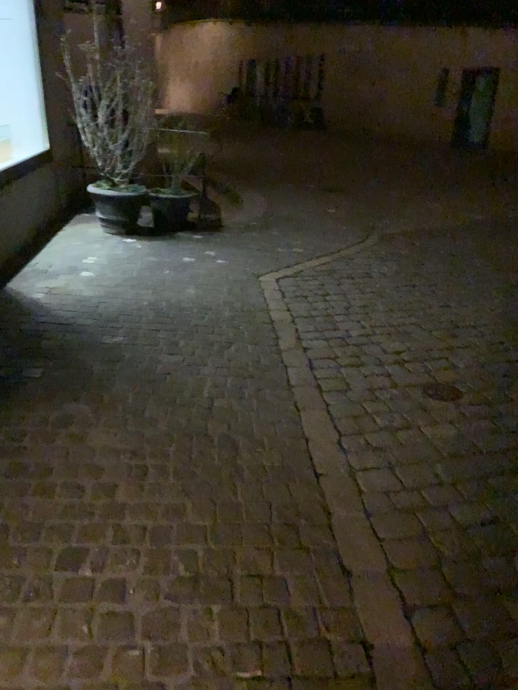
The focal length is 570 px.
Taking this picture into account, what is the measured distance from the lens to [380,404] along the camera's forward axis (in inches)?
108

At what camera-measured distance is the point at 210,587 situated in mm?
1664

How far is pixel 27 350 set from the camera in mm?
2959

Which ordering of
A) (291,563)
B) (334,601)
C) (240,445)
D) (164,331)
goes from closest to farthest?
(334,601), (291,563), (240,445), (164,331)

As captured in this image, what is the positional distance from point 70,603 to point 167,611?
0.27 m

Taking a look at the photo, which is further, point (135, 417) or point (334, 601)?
point (135, 417)

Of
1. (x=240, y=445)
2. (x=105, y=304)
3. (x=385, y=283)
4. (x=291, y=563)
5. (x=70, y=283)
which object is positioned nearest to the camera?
(x=291, y=563)

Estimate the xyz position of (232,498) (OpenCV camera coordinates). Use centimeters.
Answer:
(-9, 57, 204)

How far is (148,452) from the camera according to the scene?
2.24 m

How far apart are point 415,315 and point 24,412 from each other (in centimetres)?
258

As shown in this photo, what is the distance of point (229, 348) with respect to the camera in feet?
10.6

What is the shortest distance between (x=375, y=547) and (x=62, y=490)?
1.08 meters

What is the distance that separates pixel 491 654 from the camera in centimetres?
152

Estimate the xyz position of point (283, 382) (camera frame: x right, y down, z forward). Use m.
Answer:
(0.13, 0.23, 2.90)

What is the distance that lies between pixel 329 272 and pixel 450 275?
1.02 meters

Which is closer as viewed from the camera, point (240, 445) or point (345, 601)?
point (345, 601)

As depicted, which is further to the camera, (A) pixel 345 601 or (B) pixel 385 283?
(B) pixel 385 283

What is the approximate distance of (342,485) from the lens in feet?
7.07

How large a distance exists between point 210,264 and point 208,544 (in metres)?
3.26

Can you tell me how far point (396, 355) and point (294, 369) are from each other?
0.64 metres

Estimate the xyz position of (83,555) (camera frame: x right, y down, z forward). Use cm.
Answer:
(-53, 66, 173)

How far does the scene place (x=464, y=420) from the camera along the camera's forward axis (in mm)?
2631

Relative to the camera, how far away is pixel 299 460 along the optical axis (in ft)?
7.50
